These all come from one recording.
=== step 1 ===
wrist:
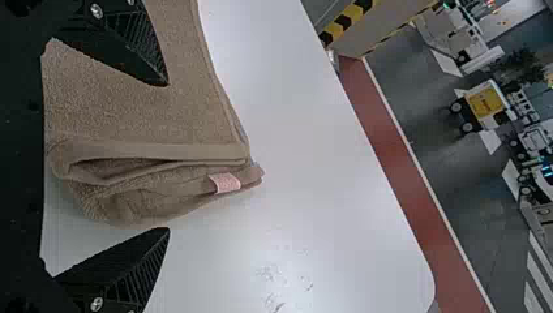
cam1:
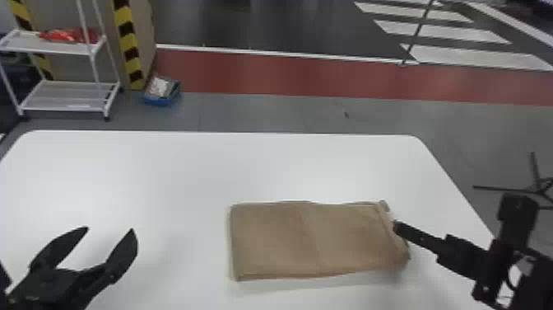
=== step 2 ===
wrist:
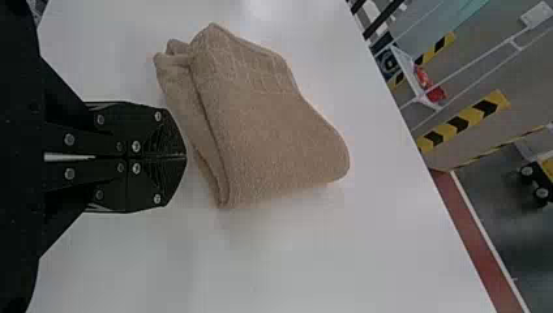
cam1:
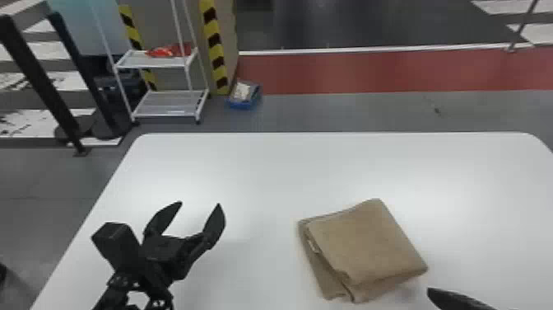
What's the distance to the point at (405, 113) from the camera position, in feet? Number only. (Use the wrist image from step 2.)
7.5
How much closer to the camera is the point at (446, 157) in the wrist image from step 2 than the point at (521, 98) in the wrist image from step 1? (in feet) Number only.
28.6
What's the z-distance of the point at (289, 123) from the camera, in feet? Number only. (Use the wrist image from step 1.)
1.3
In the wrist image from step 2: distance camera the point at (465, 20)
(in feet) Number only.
6.8
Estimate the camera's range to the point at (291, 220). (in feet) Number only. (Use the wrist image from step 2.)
1.0
